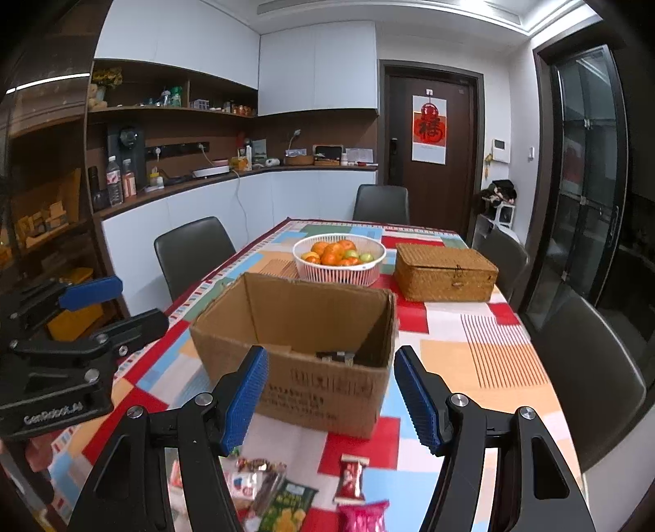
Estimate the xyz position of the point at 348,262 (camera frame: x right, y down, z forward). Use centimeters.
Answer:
(4.3, -4.8, 60.8)

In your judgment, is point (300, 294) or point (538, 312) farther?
point (538, 312)

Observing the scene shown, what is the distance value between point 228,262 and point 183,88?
4.335 ft

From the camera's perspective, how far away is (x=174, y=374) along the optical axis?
36.4 cm

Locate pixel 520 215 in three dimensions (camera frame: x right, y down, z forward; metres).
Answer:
(1.526, -0.542, 1.565)

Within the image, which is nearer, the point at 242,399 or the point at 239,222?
the point at 242,399

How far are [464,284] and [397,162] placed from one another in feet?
6.499

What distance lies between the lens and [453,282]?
1.802 feet

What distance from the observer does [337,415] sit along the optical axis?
10.21 inches

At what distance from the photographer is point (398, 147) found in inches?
81.57

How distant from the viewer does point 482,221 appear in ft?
6.386

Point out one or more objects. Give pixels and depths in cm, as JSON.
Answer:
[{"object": "small red-wrapped sweet", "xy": [352, 477], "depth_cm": 22.1}]

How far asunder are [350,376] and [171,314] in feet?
1.642

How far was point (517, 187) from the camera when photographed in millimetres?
1591

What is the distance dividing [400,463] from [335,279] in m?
0.426

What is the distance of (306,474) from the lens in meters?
0.239

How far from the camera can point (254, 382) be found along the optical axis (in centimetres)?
10.0

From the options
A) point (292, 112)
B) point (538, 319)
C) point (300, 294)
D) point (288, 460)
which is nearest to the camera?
point (288, 460)
